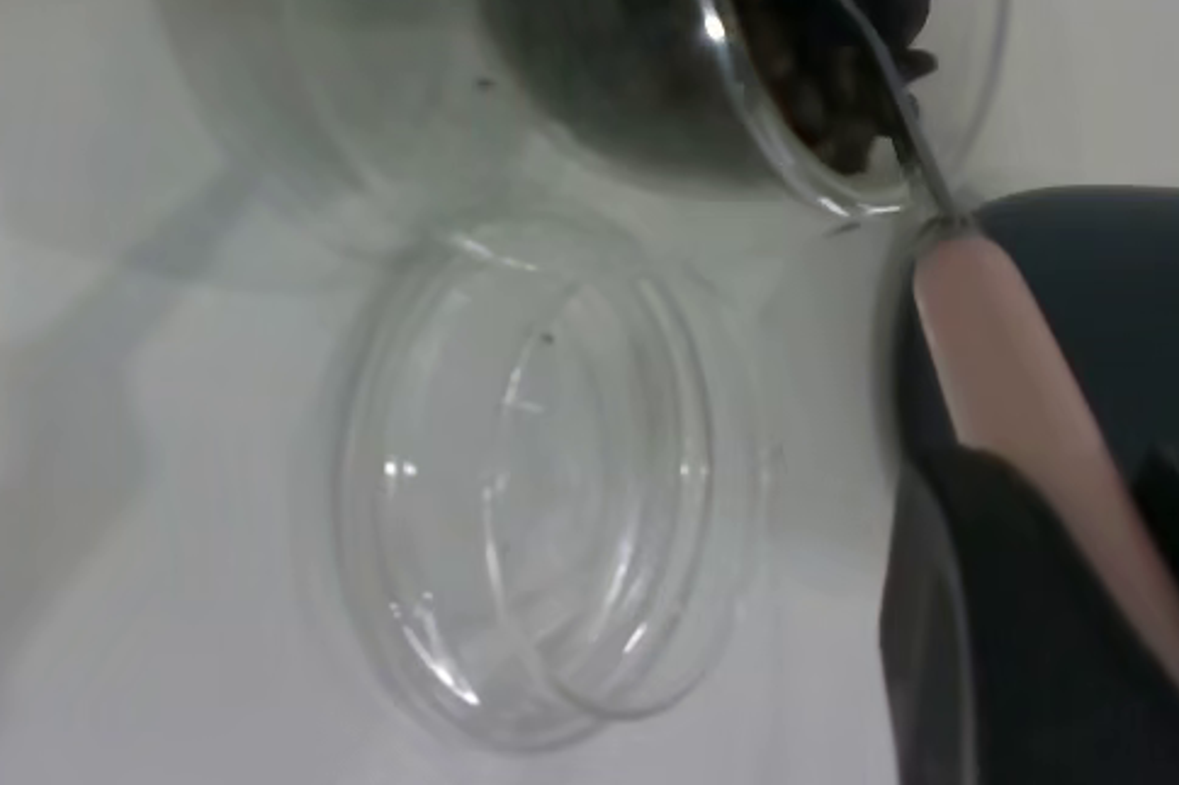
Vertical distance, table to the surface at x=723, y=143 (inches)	3
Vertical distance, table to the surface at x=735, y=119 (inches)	3
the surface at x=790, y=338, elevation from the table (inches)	0
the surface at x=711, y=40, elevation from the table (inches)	3
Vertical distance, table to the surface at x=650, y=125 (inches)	2
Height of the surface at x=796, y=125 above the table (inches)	3
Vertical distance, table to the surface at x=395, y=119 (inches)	0
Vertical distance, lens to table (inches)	7
